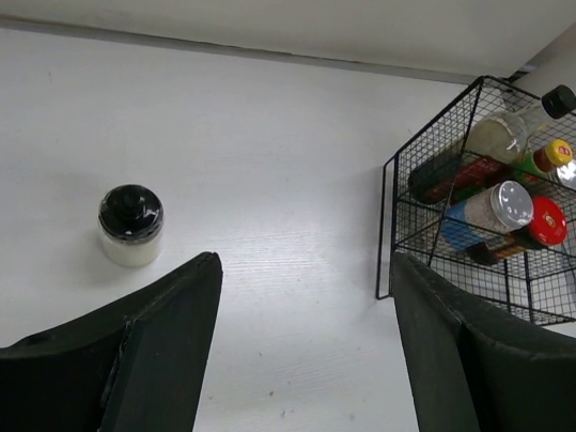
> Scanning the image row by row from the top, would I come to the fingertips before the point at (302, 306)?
yes
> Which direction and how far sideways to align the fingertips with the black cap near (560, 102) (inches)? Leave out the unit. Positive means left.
-10.0
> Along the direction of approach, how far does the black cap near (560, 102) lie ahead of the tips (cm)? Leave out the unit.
28.0
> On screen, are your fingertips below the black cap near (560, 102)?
yes
